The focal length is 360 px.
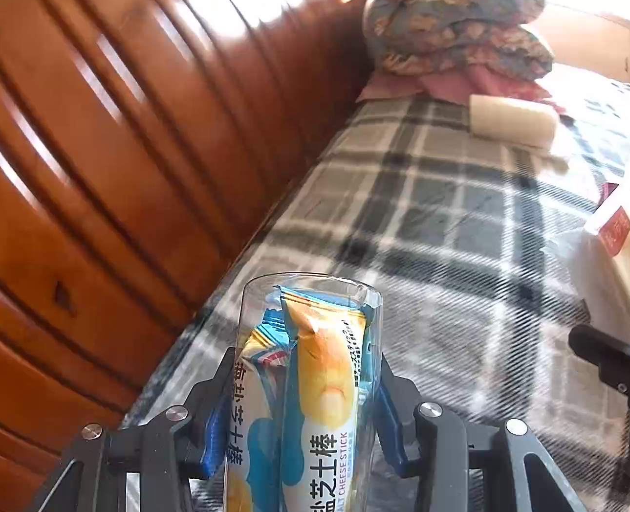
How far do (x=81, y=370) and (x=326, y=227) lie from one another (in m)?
0.296

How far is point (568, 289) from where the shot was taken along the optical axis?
0.265 m

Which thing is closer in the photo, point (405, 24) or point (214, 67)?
point (214, 67)

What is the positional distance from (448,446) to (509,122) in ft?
1.602

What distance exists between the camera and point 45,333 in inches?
9.33

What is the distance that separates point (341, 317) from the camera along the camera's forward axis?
0.086 meters

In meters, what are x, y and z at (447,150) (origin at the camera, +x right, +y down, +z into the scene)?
(0.168, -0.136, 0.424)

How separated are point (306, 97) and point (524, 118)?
31.2cm

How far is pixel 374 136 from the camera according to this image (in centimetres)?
48.7

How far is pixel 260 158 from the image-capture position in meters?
0.433

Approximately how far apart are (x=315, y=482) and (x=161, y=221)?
0.315 m

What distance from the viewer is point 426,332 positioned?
11.39 inches

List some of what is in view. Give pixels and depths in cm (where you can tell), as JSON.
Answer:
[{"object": "plaid blanket", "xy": [449, 221], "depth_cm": 35.4}, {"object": "clear plastic cup", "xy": [303, 428]}]

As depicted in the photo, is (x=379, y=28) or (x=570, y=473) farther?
(x=379, y=28)

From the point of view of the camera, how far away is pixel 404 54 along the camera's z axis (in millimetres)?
598

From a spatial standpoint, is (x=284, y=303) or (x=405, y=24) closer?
(x=284, y=303)

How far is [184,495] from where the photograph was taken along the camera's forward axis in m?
0.050

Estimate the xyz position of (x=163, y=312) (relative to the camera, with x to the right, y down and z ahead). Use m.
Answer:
(-0.156, 0.057, 0.345)
